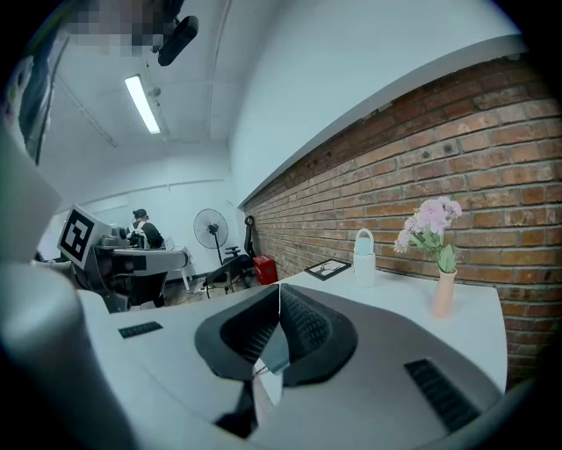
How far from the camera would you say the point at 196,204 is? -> 8.7 feet
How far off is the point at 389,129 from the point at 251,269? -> 8.8 feet
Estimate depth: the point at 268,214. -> 5.5 feet
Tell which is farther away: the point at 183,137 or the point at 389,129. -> The point at 183,137
